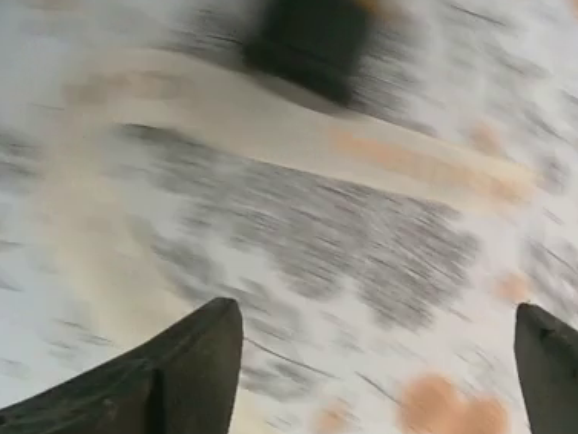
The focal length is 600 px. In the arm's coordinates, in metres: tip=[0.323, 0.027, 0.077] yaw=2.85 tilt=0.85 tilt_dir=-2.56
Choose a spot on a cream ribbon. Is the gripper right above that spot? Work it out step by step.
Cream ribbon: at (157, 89)
Spot straight below the gripper: (257, 249)
Gap right in the image ≈ -0.030 m
Gap up in the image ≈ 0.054 m
Image right, in the arm's axes = (cos(yaw), sin(yaw)) = (cos(2.85), sin(2.85)) = (-0.958, 0.287)
Image up, in the arm's axes = (-sin(yaw), cos(yaw)) = (-0.287, -0.958)
Move = gap right * image right + gap up * image up = -0.030 * (-0.958, 0.287) + 0.054 * (-0.287, -0.958) = (0.013, -0.060) m
Goal = tip + move = (0.323, 0.027) + (0.013, -0.060) = (0.336, -0.033) m
Distance to move = sqrt(0.013^2 + (-0.060)^2) = 0.061 m
Lined up (within 0.02 m)? 0.061 >= 0.02, so no
